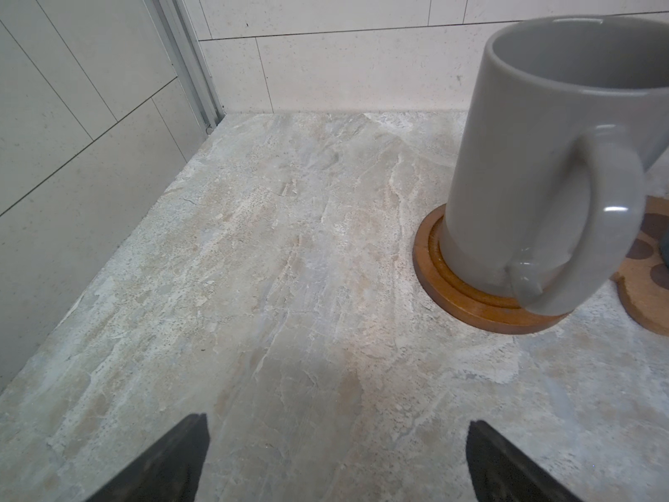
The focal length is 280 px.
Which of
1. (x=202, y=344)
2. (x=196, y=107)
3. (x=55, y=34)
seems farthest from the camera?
(x=196, y=107)

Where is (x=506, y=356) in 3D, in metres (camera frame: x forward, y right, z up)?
(0.161, 0.102, -0.059)

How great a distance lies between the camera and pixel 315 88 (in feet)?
1.298

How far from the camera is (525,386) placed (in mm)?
150

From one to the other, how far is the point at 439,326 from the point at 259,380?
4.60 inches

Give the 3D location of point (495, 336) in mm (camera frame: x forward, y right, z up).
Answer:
(169, 100, -50)

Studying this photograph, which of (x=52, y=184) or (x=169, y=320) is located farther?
(x=52, y=184)

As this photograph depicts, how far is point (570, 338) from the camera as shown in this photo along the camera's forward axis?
163 mm

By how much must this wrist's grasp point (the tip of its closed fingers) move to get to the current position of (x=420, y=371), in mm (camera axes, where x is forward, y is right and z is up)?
(68, 48, -13)

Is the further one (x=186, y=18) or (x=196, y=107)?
(x=196, y=107)

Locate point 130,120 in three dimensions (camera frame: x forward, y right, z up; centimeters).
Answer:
(33.5, -23.3, 14.0)

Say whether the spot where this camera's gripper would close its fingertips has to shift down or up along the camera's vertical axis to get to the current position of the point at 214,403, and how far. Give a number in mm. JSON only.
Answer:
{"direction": "down", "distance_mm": 30}

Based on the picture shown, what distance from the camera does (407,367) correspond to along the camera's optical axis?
16.4 cm

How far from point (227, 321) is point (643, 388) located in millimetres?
248

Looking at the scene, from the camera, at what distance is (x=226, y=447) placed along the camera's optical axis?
0.149 m

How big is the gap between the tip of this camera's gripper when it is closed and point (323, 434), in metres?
0.067

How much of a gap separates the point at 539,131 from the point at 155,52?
0.436m

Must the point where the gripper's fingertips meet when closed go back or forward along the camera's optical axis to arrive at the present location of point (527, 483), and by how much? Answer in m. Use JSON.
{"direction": "back", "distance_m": 0.030}

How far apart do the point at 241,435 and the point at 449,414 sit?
0.371 ft

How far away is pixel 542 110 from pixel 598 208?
38 mm

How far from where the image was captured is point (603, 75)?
138mm

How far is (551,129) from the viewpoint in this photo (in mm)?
102

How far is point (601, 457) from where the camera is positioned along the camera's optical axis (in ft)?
0.416

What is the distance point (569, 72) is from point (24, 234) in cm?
40.6

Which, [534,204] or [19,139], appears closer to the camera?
[534,204]

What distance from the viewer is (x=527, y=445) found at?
0.133m

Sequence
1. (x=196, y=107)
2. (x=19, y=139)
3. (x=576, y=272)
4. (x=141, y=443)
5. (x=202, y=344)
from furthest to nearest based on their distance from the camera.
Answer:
1. (x=196, y=107)
2. (x=19, y=139)
3. (x=202, y=344)
4. (x=141, y=443)
5. (x=576, y=272)
